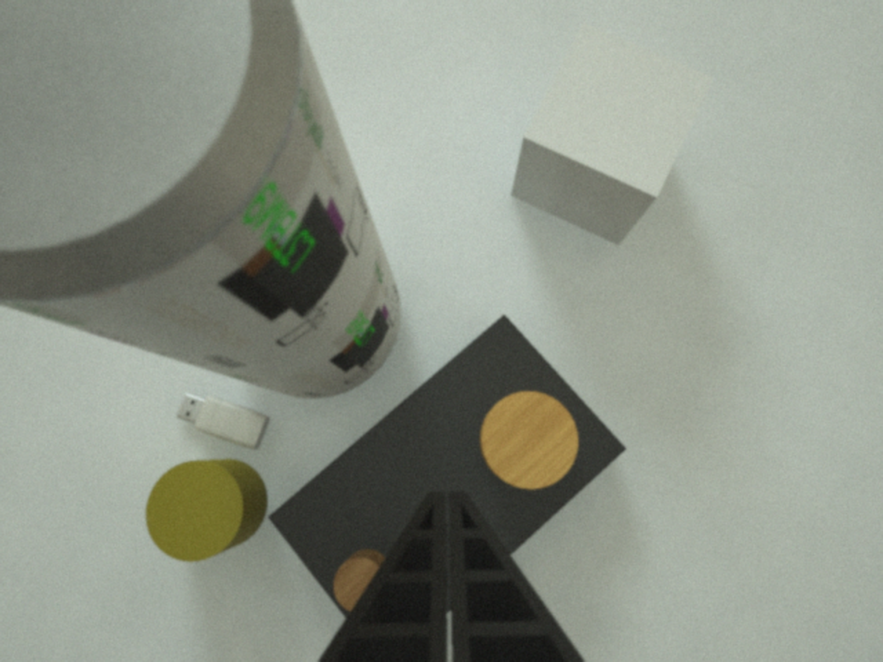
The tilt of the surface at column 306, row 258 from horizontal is 90°.
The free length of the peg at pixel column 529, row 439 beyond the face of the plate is 13mm.
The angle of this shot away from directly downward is 11°.
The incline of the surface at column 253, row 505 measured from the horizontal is 90°.
